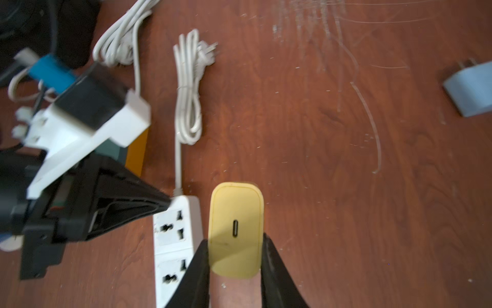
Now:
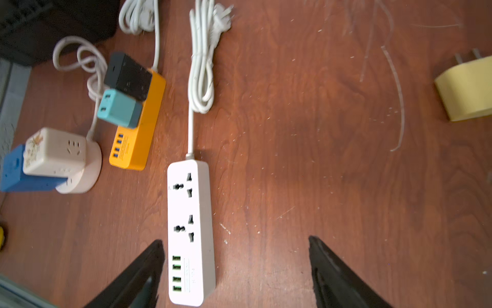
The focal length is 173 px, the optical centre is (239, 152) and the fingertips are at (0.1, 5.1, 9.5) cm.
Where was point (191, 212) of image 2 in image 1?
[183, 256]
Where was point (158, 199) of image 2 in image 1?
[139, 243]
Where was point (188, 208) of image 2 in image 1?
[180, 251]
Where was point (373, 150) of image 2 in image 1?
[358, 173]
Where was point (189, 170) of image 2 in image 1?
[179, 208]
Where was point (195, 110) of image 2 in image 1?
[183, 141]
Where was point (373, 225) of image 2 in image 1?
[370, 247]
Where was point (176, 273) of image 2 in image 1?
out of view
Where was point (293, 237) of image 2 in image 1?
[296, 270]
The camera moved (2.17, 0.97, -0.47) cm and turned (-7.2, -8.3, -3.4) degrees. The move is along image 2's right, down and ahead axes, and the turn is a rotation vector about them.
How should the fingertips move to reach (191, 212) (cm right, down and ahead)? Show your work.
Match in image 1: (183, 256)
Lens distortion: small
Without the rotation = (183, 256) rotated by (7.2, 8.3, 3.4) degrees = (207, 223)
Shift in x = 207 - 191 = 16 px
Pixels from centre = 207 - 239 = -32 px
Depth = (focal length * move right - pixels from centre * move ahead) / shift = (173 * 2.17 - (-32) * (-0.47)) / 16 = (375.41 - 15.04) / 16 = 360.37 / 16 = 22.5 cm
Right of the camera ~ -6.3 cm
Down from the camera ~ 7.3 cm
Offset = (right, down, depth) - fingertips = (-6.3, 7.3, 22.5) - (0.1, 5.1, 9.5) = (-6.4, 2.2, 13.0) cm
Between the fingers? no
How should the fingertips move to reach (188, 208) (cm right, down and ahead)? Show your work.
Match in image 1: (180, 251)
Lens distortion: small
Without the rotation = (180, 251) rotated by (7.2, 8.3, 3.4) degrees = (205, 218)
Shift in x = 205 - 188 = 17 px
Pixels from centre = 205 - 239 = -34 px
Depth = (focal length * move right - pixels from centre * move ahead) / shift = (173 * 2.17 - (-34) * (-0.47)) / 17 = (375.41 - 15.98) / 17 = 359.43 / 17 = 21.1 cm
Right of the camera ~ -6.2 cm
Down from the camera ~ 6.3 cm
Offset = (right, down, depth) - fingertips = (-6.2, 6.3, 21.1) - (0.1, 5.1, 9.5) = (-6.3, 1.2, 11.6) cm
Between the fingers? no
